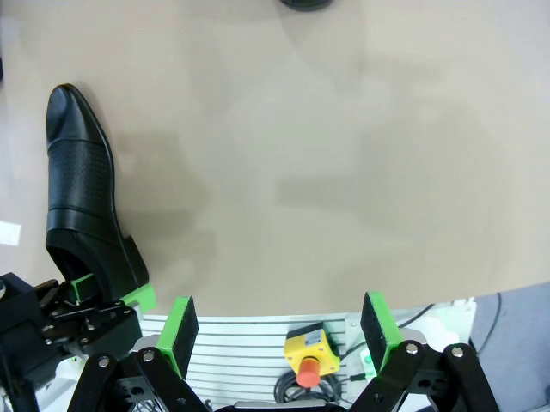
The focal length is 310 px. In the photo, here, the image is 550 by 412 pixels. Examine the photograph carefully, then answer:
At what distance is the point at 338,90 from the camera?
0.261 m

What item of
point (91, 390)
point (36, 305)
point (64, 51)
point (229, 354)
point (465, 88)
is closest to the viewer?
point (91, 390)

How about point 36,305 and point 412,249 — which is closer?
point 36,305

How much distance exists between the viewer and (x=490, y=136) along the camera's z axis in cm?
25.0

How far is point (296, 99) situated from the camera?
0.887 ft

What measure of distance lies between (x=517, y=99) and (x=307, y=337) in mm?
458

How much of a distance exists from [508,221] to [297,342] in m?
0.375

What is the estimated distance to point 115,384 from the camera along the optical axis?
8.0 cm

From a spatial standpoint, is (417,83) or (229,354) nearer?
(417,83)

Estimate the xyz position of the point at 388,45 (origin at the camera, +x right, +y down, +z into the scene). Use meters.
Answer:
(0.102, -0.148, 0.239)

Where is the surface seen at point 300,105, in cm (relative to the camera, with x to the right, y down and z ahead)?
(2.4, -9.7, 27.2)

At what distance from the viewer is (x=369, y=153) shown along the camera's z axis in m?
0.277

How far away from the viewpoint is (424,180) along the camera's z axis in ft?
0.911

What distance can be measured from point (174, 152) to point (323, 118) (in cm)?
15.2

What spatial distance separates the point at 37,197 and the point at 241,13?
37.0 cm

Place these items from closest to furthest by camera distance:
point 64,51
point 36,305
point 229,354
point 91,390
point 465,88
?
1. point 91,390
2. point 36,305
3. point 465,88
4. point 64,51
5. point 229,354

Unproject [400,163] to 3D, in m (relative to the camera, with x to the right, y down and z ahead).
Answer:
(0.119, -0.046, 0.276)

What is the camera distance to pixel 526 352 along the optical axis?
1.344 meters

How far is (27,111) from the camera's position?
0.314 m

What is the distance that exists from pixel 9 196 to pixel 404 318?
682mm

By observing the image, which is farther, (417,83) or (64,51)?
(64,51)

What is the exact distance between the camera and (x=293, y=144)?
28.6 cm

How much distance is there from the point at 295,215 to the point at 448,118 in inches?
7.01
